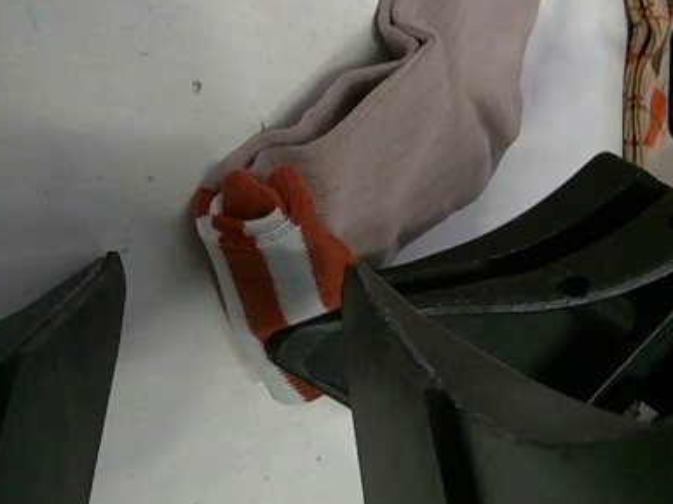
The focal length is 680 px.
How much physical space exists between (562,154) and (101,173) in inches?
10.26

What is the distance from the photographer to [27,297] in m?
0.134

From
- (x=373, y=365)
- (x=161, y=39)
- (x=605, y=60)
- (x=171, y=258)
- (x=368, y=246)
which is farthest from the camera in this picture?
(x=605, y=60)

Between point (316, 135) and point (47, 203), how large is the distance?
0.077m

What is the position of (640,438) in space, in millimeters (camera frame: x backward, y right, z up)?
(-43, 18, -11)

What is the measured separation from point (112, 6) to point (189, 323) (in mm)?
84

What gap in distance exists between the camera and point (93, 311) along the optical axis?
4.77 inches

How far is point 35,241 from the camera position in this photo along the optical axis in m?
0.131

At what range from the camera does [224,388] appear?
7.83 inches

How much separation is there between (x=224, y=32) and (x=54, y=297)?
0.071 m

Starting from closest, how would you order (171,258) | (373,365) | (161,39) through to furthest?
1. (373,365)
2. (161,39)
3. (171,258)

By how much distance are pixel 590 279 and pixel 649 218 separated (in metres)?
0.026

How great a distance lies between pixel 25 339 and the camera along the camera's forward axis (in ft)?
0.309

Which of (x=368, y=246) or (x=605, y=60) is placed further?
(x=605, y=60)

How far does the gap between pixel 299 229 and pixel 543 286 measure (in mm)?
72

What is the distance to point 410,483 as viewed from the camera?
8.7cm

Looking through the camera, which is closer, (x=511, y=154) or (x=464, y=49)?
(x=464, y=49)

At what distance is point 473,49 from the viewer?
23.5 cm

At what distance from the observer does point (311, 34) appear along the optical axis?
0.563 feet

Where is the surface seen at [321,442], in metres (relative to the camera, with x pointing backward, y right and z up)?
(-0.257, -0.006, -0.069)

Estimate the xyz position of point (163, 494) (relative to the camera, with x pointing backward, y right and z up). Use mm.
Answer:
(-195, -50, -69)

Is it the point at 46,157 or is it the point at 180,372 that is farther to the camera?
the point at 180,372

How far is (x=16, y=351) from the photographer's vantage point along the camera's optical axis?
9.0cm
